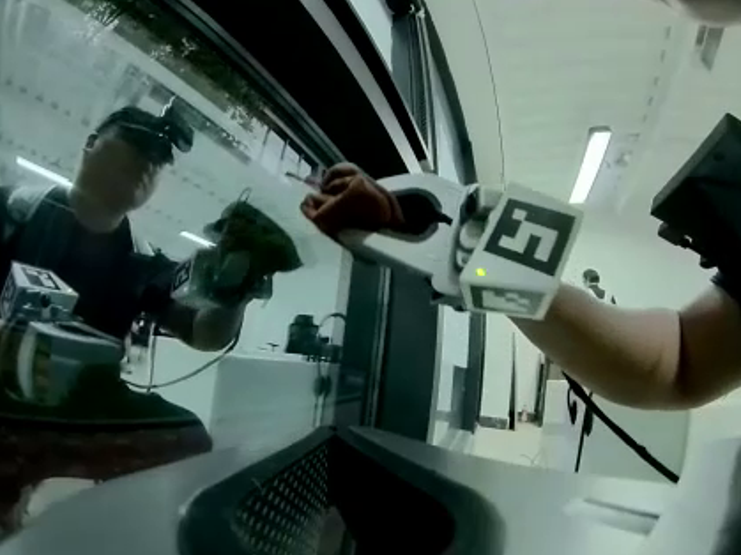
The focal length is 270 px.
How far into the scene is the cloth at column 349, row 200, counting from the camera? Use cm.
21.6 cm
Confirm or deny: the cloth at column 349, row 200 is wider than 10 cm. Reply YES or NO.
NO
